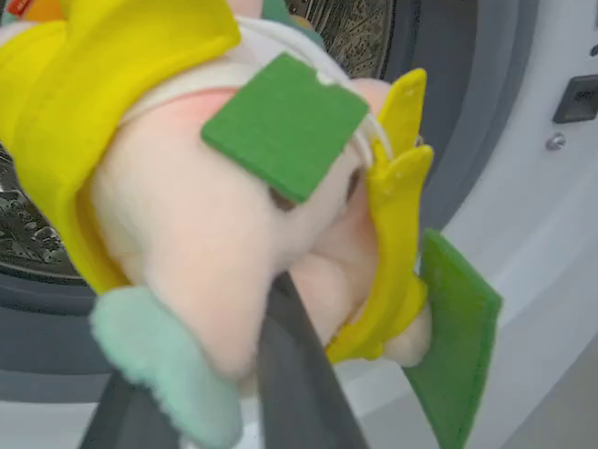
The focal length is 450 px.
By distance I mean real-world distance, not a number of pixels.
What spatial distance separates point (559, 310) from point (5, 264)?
1.100 ft

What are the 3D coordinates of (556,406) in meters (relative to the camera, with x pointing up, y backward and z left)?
(-0.234, -0.631, -0.328)

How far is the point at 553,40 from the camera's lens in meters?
0.173

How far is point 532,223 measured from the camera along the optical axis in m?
0.243

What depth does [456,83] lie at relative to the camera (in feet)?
0.626

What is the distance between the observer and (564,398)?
2.109 feet

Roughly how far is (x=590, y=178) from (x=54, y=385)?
0.287 m

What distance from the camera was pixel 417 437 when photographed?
348 millimetres

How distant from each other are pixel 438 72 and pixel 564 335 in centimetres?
19.0

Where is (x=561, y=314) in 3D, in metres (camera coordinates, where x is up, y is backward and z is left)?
(-0.049, -0.271, -0.143)

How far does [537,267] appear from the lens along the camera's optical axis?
0.263m

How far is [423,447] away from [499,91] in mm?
292

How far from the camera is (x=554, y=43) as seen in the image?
174 millimetres

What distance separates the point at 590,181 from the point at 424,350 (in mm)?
156

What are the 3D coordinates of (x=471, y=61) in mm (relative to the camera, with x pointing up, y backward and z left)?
(62, -179, -65)

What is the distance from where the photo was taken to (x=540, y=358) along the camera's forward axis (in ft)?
1.006

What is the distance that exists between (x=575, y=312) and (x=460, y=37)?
0.179 metres

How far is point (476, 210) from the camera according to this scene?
224mm
